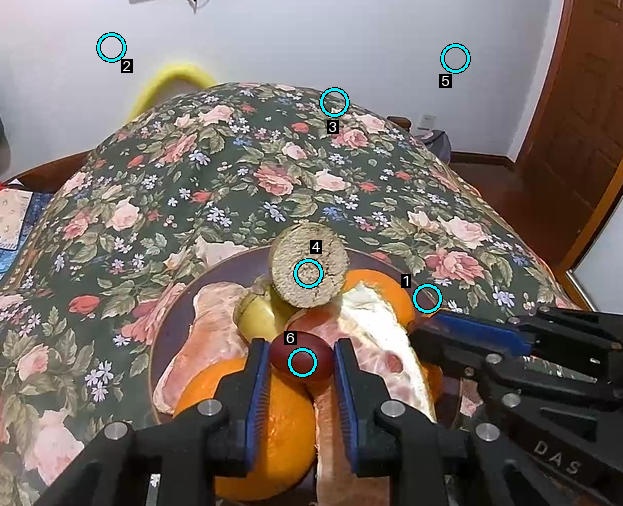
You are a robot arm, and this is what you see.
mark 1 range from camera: 8.5 inches.
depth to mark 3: 20.8 inches.
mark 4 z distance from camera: 5.0 inches.
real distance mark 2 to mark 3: 41.1 inches.
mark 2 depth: 33.8 inches.
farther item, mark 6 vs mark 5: Mark 5.
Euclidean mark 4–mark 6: 1.4 inches.
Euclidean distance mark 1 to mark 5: 66.9 inches.
